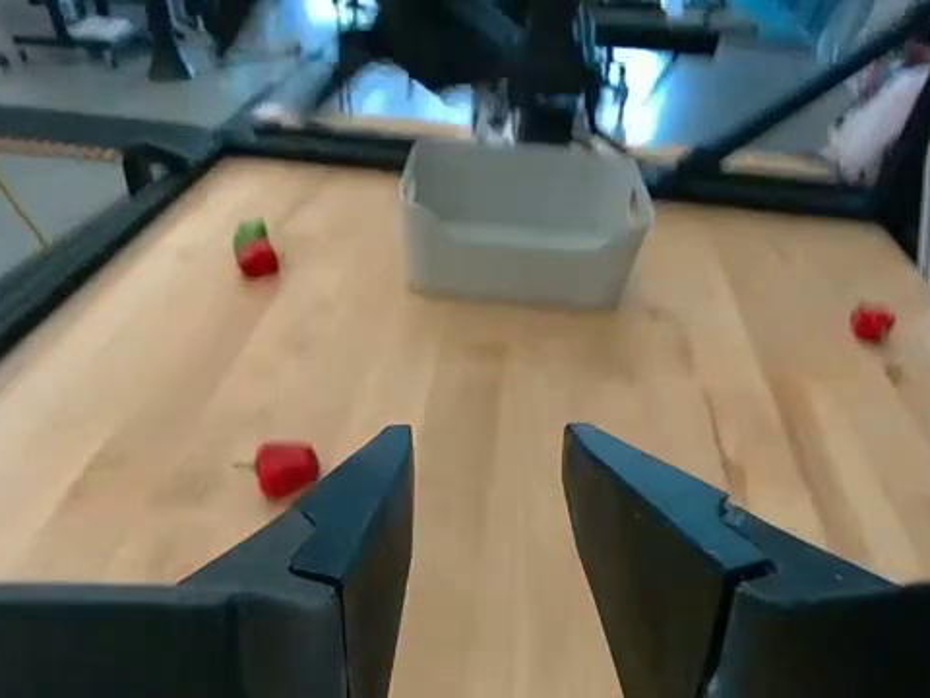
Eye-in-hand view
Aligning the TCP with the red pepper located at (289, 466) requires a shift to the left.
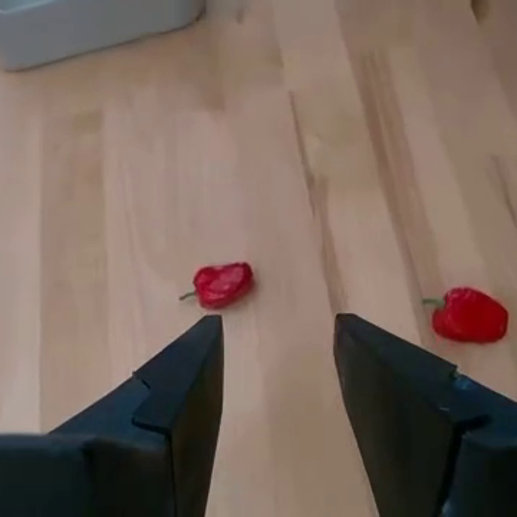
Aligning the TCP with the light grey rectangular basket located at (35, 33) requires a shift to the left.
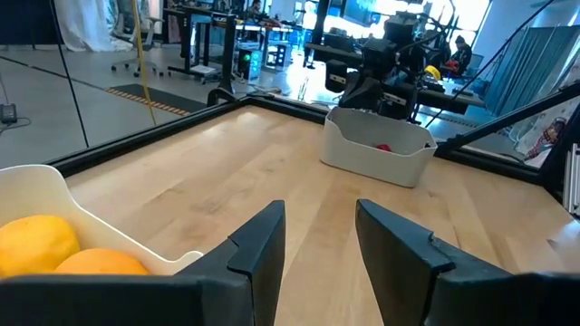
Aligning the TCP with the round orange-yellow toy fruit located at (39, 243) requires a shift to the left.
